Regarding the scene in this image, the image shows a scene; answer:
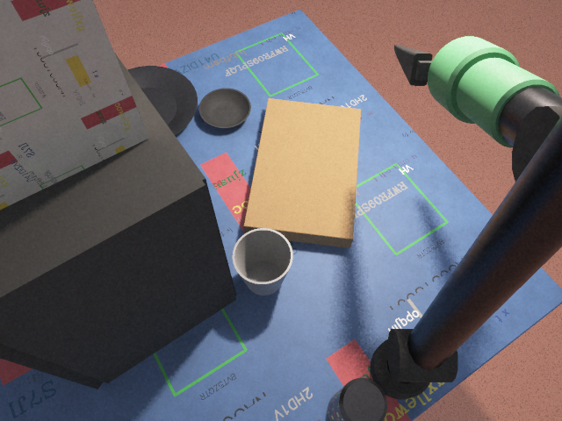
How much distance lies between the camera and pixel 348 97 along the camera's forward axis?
0.857 meters

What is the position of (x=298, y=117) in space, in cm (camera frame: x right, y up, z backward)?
(3.0, 16.4, -78.7)

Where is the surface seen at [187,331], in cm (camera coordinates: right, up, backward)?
(-13.4, -17.3, -64.6)

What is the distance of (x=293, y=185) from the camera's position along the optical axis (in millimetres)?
722

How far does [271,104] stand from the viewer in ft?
2.626

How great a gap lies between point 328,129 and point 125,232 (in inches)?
19.30

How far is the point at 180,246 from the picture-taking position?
1.431ft

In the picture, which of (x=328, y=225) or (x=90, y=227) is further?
(x=328, y=225)

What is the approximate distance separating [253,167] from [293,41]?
32.2 centimetres

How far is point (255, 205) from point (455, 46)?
15.16 inches

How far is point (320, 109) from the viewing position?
79.7cm

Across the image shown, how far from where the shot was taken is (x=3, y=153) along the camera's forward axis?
32.5 centimetres

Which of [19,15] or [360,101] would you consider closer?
[19,15]

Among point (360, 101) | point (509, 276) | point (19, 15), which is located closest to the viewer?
point (19, 15)

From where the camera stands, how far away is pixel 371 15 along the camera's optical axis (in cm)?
224.9

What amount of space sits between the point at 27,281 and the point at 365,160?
583 mm

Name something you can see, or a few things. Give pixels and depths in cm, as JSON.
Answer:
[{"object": "box", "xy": [306, 173], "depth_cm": 73.3}, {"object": "cup", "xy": [262, 260], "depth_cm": 69.3}, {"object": "bowl", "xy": [225, 108], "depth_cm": 83.6}]

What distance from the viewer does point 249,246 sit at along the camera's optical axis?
0.648m
